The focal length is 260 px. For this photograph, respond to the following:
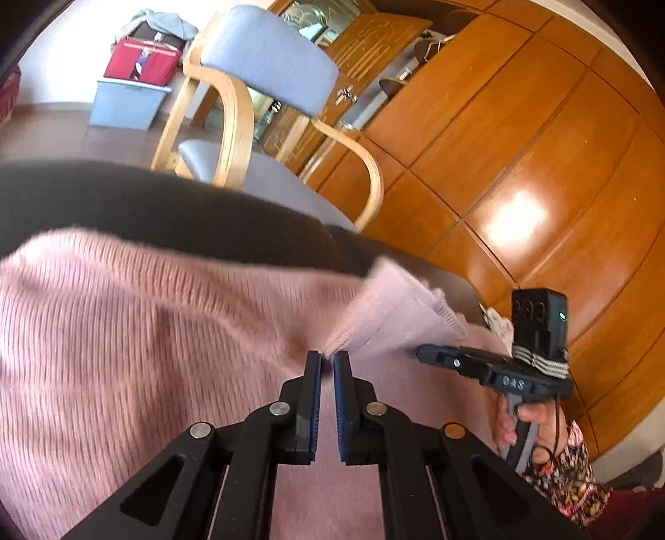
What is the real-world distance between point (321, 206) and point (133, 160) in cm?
120.6

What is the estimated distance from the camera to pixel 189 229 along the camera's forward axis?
0.202 metres

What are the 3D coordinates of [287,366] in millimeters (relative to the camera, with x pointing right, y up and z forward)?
(-25, -49, 155)

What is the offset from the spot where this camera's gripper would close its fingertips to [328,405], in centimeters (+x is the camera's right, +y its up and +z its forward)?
(0.1, -4.2, 2.6)

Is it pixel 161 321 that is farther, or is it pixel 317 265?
pixel 317 265

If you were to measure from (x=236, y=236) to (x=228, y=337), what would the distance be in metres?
0.125

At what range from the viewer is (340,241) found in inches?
15.35

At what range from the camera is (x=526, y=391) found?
16.1 cm

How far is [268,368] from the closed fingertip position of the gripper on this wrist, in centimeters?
4.3

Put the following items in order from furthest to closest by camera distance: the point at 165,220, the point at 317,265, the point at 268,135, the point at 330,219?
1. the point at 268,135
2. the point at 330,219
3. the point at 317,265
4. the point at 165,220

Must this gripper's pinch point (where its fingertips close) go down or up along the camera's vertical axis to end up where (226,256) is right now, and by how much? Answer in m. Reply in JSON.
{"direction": "up", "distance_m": 0.063}

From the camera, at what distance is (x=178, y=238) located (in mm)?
187

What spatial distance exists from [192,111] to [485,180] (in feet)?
7.297

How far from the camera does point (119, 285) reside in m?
0.115

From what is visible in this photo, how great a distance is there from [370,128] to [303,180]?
22.67 inches

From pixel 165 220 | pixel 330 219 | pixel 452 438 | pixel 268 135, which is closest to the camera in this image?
pixel 452 438

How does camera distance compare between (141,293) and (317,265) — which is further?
(317,265)

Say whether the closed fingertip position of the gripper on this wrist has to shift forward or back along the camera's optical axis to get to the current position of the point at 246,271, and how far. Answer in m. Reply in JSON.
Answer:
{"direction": "forward", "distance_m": 0.058}

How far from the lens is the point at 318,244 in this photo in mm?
331

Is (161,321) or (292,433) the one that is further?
(161,321)

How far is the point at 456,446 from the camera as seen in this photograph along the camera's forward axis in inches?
2.34

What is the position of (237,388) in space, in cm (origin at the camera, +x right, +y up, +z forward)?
(-5.0, -5.6, 13.0)

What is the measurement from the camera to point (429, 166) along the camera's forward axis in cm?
105.1

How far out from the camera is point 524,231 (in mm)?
830

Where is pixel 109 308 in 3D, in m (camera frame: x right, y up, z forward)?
(-0.121, -0.011, 0.106)

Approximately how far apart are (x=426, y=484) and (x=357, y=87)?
2128 millimetres

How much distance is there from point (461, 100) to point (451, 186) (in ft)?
1.579
